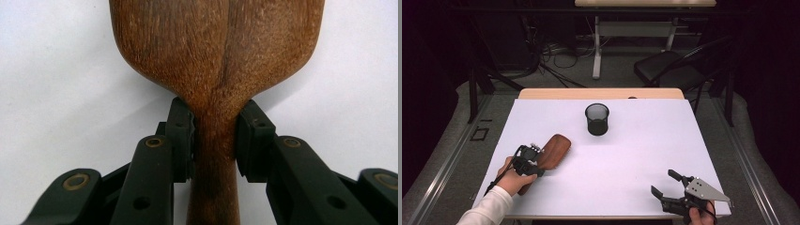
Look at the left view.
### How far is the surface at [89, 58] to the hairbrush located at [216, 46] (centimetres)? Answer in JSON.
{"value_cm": 7.5}

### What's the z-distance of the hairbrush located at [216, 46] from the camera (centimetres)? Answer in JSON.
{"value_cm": 6.9}

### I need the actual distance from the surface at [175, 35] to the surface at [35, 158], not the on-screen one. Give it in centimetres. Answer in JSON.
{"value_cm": 10.4}

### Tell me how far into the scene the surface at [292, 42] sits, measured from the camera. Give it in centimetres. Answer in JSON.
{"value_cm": 7.1}

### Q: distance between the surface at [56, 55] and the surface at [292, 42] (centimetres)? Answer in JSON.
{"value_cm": 11.5}

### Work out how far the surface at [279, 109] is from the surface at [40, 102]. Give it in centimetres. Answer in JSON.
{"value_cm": 13.0}

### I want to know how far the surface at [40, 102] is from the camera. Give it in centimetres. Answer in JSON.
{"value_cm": 10.8}

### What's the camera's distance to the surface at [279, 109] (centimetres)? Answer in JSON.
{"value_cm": 11.2}

